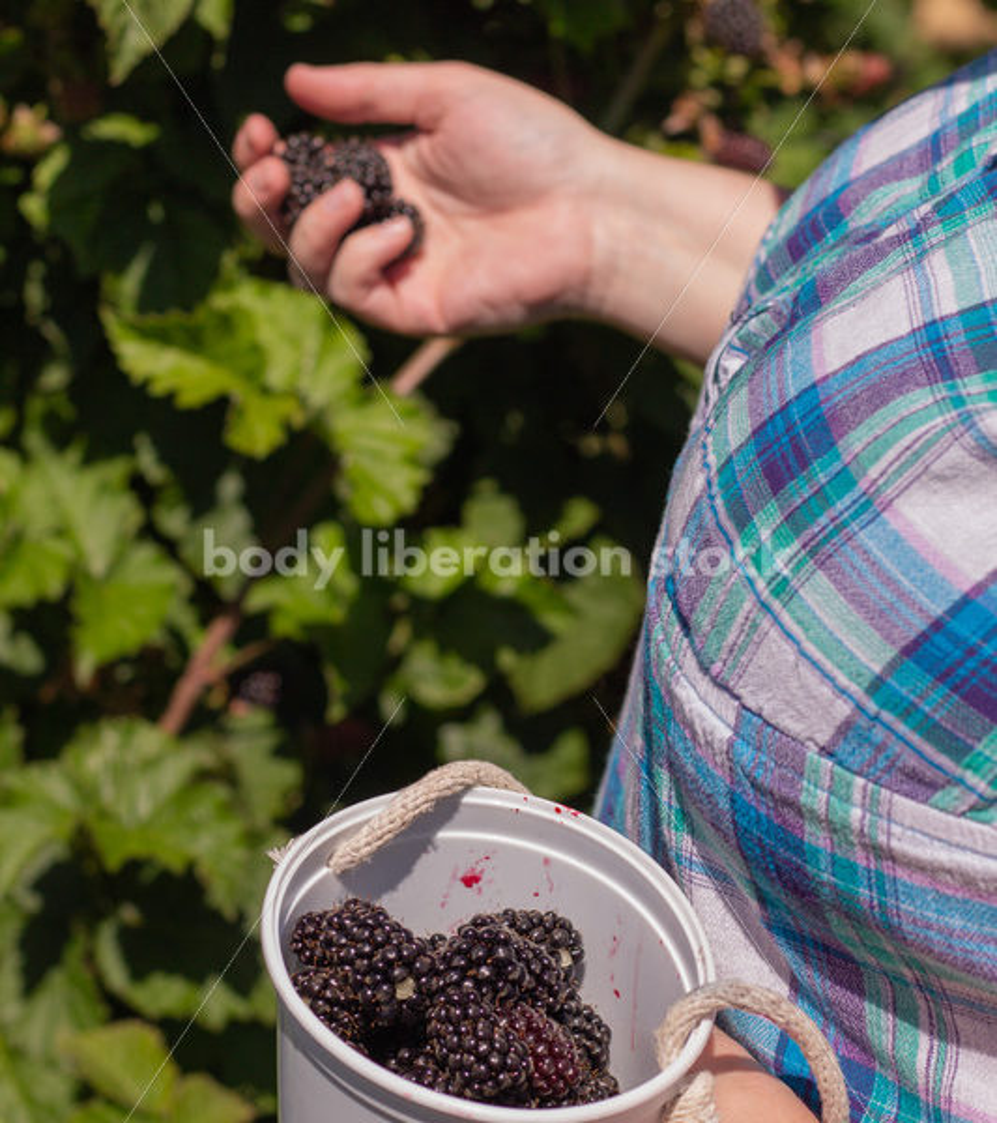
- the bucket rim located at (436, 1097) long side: 0.103m
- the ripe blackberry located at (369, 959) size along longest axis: 0.035m
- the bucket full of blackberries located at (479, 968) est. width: 0.107m
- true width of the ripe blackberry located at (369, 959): 0.019m
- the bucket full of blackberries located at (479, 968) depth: 0.446m
